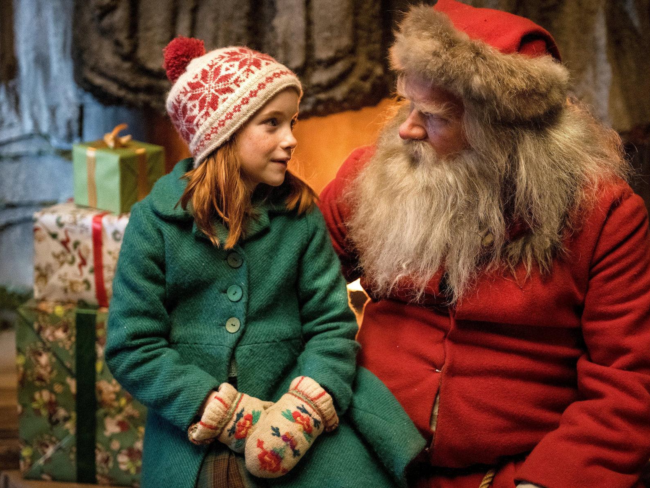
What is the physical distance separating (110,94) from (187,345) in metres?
1.10

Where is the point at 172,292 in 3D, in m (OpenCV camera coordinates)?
(-0.30, 0.10, 1.36)

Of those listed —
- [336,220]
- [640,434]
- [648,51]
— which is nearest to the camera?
[640,434]

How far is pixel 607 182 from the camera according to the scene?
138 centimetres

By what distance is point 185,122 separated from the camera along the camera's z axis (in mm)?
1382

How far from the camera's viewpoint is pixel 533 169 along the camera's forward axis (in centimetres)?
136

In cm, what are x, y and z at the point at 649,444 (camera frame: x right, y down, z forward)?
(63, 39, 130)

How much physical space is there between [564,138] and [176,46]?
81 centimetres

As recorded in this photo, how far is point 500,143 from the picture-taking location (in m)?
1.36

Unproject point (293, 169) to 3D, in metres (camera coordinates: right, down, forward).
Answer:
(-0.08, -0.19, 1.70)

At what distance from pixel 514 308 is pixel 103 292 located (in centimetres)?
111

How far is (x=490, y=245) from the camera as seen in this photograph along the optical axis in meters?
1.41

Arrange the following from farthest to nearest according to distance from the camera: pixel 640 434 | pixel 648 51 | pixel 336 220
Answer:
pixel 648 51 > pixel 336 220 > pixel 640 434

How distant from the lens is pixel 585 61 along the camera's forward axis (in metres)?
2.06

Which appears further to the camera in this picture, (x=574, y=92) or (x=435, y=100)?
(x=574, y=92)

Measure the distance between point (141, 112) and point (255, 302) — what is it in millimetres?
1206

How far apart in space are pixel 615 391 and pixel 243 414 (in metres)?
0.72

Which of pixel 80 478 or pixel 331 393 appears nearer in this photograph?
pixel 331 393

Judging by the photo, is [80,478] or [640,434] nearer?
[640,434]

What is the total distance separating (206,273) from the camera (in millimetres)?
1359

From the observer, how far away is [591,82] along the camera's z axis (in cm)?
207

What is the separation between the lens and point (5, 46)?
276cm

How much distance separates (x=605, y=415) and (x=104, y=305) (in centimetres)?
130
